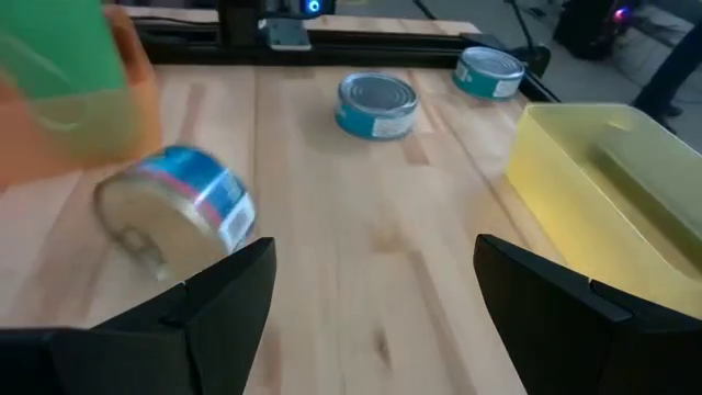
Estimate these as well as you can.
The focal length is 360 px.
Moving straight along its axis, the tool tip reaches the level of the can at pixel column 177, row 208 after 7.3 cm.
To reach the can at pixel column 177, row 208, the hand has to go left.
